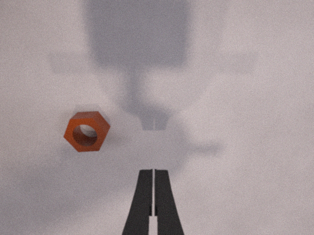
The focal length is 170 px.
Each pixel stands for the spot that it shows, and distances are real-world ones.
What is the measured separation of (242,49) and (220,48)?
0.015 metres

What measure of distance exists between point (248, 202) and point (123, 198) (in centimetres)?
12.0

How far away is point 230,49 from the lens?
11.2 cm

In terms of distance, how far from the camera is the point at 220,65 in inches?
4.56

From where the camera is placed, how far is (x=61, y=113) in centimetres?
12.5

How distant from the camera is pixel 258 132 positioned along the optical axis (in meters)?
0.136

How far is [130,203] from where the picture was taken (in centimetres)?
16.1

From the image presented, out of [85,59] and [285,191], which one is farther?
[285,191]

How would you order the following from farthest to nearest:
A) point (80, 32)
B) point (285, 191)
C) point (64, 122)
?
point (285, 191), point (64, 122), point (80, 32)

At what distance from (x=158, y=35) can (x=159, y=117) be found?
0.182ft

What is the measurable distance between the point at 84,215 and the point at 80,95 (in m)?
0.119

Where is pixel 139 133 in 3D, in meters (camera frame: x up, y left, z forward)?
(-0.013, 0.014, 0.133)

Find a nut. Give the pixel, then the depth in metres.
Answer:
(80, 137), 0.125 metres

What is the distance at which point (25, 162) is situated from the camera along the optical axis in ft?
0.457

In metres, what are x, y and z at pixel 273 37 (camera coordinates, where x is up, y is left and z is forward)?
(0.052, -0.075, 0.110)

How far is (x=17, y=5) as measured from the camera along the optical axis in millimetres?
99

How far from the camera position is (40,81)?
0.116 metres

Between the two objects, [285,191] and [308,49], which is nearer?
[308,49]
